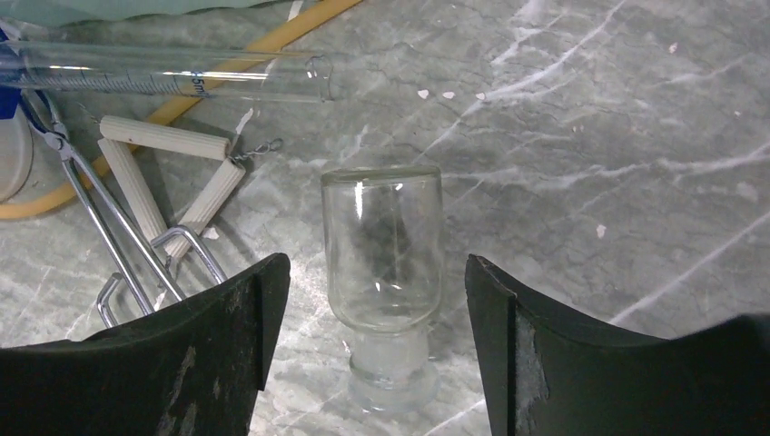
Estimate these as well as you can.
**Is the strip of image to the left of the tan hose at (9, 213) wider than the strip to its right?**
no

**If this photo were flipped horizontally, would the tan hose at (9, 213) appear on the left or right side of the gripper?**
right

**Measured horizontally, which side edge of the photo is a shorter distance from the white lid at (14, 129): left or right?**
left

